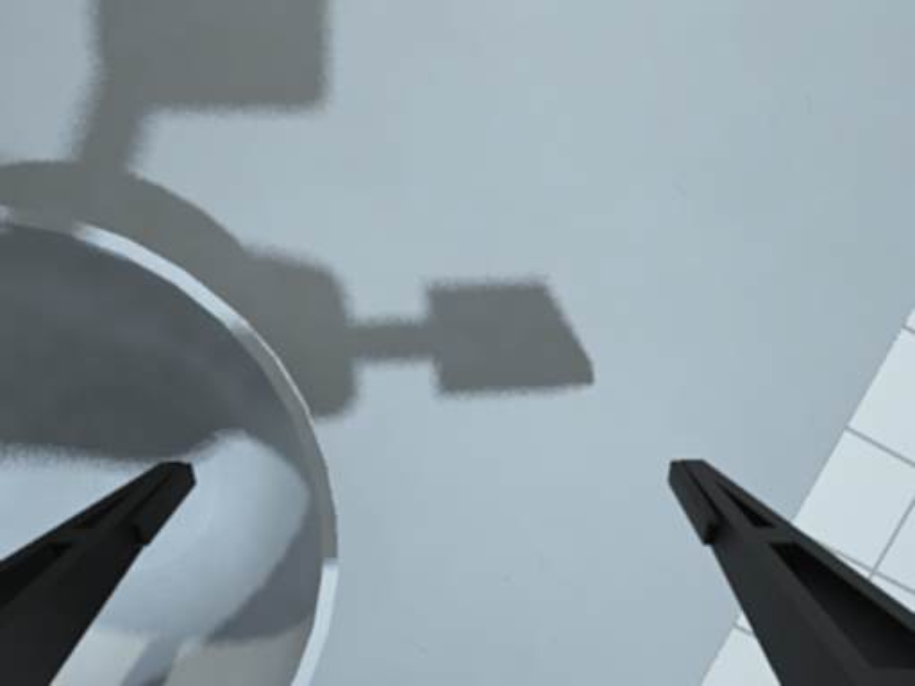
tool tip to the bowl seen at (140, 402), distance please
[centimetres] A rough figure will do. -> 9 cm
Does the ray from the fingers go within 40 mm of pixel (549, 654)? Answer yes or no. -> no
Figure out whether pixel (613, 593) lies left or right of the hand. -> right
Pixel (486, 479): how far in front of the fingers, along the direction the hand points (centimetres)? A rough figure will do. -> 3 cm
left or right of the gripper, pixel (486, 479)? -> right
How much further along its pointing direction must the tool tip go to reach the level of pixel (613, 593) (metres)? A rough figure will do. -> 0.02 m
